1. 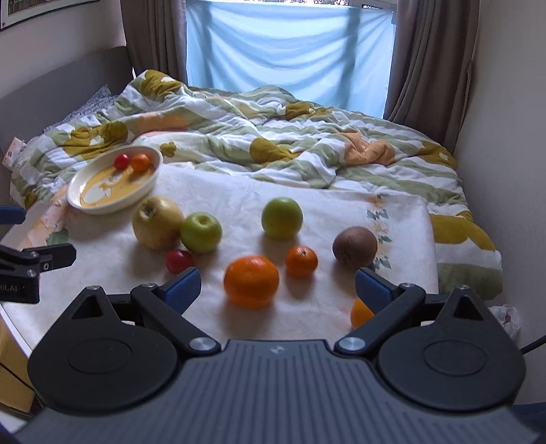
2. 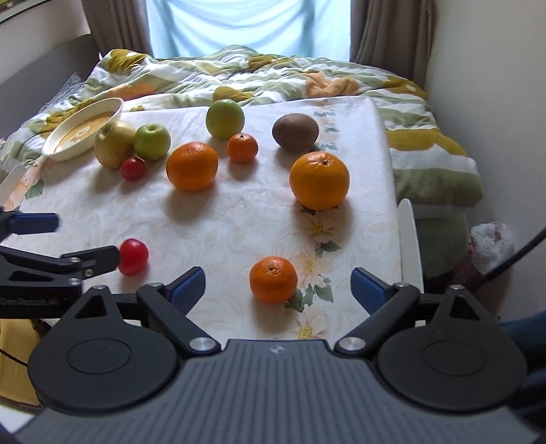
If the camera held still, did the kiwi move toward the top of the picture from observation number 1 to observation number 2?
Yes.
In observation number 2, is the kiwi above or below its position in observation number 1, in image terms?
Above.
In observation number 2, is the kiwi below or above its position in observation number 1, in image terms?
Above.
